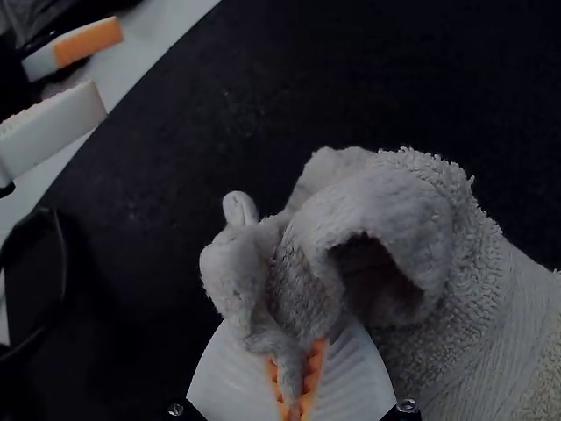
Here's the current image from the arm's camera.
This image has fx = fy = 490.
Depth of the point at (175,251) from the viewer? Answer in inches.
10.7
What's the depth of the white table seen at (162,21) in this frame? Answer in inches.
17.2
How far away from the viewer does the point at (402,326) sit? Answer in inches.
5.8
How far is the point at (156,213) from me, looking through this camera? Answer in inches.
11.7
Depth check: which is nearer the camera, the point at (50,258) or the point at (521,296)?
point at (521,296)
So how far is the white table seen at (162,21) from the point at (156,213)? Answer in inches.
9.6
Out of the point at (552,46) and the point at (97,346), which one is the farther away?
point at (97,346)
